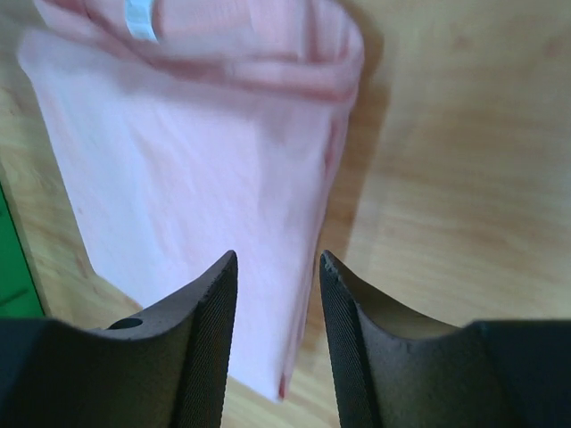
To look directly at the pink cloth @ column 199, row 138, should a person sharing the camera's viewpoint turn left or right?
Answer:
left
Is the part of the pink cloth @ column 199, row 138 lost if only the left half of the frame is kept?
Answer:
no
